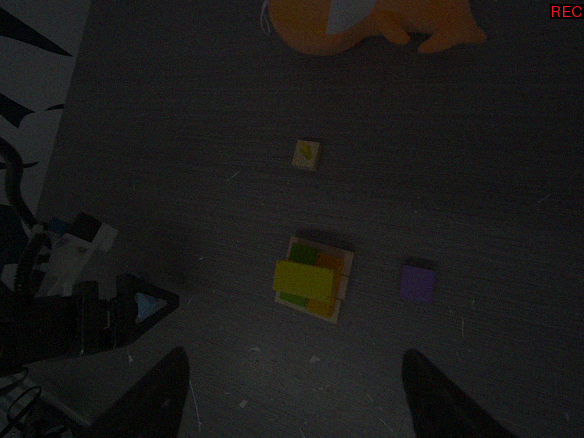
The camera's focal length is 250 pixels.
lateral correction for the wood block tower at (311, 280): Right
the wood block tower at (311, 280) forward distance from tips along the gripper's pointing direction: 0.122 m
